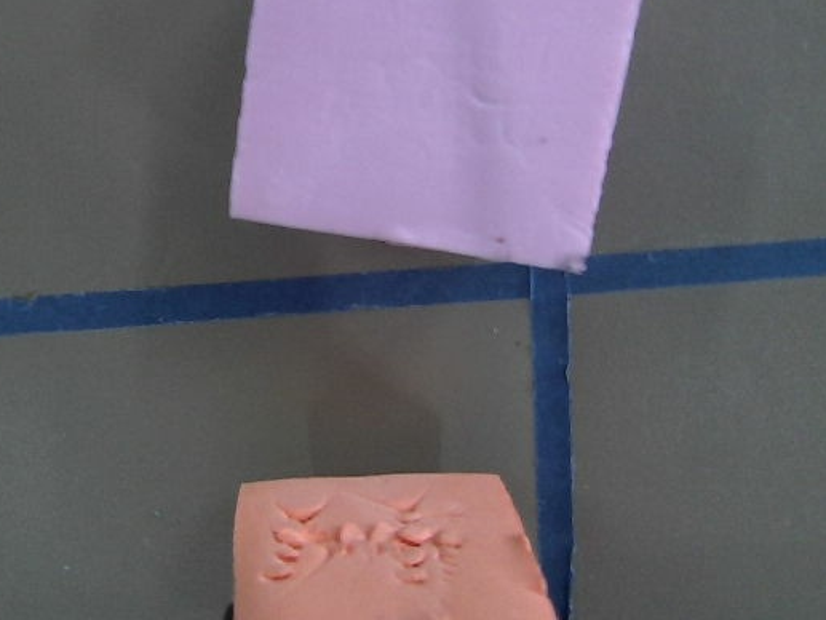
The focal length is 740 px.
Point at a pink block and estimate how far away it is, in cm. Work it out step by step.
Location: (446, 19)
Endpoints: (252, 30), (620, 91)
Span in pixels = sqrt((620 - 252)^2 + (91 - 30)^2) = 373 px
True span: about 6.1 cm
Distance from the camera = focal length * true span / span in pixels = 740 * 6.1 / 373 = 12.1 cm
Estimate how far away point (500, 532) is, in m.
0.141
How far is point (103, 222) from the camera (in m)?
0.184
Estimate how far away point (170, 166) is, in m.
0.182
